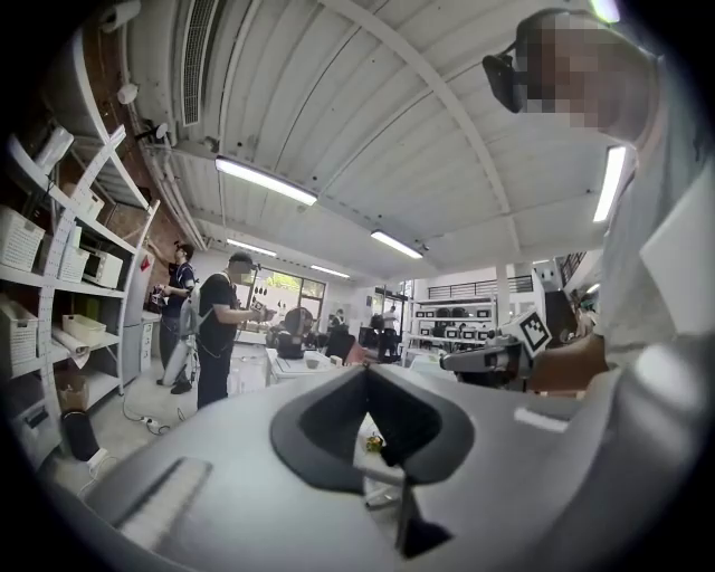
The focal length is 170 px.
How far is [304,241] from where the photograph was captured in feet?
12.543

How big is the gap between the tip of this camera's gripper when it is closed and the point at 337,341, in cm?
239.0

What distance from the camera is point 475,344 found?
2.727 m

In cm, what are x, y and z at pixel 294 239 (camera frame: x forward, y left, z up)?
(375.0, 159.1, 102.6)

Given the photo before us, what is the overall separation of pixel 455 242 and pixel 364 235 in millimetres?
1855

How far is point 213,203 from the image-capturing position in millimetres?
2403

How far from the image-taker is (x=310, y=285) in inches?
197.68

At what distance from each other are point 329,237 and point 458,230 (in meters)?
2.591

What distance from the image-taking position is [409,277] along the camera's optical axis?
4861 mm

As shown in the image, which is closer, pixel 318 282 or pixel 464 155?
pixel 464 155

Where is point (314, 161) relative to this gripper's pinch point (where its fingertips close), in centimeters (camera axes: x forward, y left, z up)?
(158.0, 56.3, 149.7)

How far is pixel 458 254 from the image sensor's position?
350.4cm

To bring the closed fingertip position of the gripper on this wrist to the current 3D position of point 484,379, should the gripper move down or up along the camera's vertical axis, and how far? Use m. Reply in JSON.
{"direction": "down", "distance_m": 0.112}

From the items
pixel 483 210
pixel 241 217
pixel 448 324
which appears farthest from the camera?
pixel 448 324

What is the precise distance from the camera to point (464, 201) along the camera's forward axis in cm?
199.6

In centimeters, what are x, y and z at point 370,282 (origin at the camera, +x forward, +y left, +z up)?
(537.8, -29.6, 1.7)

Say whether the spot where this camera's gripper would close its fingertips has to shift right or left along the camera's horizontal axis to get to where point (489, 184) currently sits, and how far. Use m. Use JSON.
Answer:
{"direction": "right", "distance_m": 1.597}

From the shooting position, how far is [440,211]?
7.600 feet

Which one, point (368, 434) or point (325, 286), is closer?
point (368, 434)

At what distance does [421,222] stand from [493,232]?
53.97 inches

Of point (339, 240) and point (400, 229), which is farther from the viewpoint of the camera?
point (339, 240)

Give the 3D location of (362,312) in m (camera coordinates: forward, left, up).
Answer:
(5.741, -0.046, -1.035)

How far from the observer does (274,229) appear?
333.5 cm

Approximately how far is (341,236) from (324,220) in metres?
0.581

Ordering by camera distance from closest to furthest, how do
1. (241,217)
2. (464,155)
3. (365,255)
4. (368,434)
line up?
(368,434) → (464,155) → (241,217) → (365,255)

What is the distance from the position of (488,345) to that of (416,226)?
2865 millimetres

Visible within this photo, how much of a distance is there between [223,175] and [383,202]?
7.995 feet
